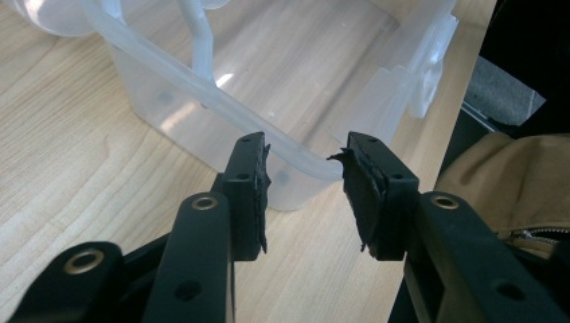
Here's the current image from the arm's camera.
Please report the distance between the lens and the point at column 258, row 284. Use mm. approx. 209 mm
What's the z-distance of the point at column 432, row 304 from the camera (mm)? approx. 67 mm
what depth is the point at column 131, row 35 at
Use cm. approx. 14.6 cm
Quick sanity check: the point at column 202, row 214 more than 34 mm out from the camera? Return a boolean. true
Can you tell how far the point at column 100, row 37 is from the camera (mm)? approx. 255 mm
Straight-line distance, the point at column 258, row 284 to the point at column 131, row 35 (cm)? approx. 17.4 cm
